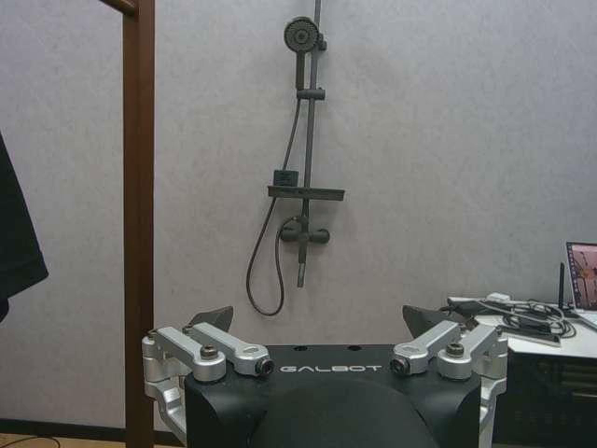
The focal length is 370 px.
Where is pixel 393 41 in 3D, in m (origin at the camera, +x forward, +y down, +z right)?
(1.385, -0.708, 0.352)

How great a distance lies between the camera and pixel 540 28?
1352 millimetres

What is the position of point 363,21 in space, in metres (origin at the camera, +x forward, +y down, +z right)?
(1.383, -0.781, 0.239)

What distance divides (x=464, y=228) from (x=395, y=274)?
12.61 inches

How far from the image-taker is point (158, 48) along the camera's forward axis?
1.43m

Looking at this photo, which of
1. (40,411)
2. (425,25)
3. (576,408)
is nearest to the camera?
(576,408)

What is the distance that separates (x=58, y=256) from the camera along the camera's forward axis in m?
1.53

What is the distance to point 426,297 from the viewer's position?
1470 millimetres

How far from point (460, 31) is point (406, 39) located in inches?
7.93

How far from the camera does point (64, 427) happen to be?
1601mm

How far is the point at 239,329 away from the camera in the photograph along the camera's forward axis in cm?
152.1

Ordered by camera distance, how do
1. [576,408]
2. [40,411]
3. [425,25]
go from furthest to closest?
[40,411] > [425,25] > [576,408]

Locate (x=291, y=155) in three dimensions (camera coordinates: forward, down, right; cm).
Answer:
(144.6, -28.8, -3.3)

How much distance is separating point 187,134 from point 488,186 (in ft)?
3.91

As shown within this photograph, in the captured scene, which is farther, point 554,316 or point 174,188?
point 174,188

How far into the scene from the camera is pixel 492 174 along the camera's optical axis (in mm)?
1412

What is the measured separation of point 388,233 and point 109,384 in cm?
134.0

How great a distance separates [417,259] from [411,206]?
20.8cm

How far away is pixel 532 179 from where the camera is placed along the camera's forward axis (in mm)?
1406

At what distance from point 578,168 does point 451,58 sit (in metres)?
0.64

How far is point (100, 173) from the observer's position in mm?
1488

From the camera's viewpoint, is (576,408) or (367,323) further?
(367,323)
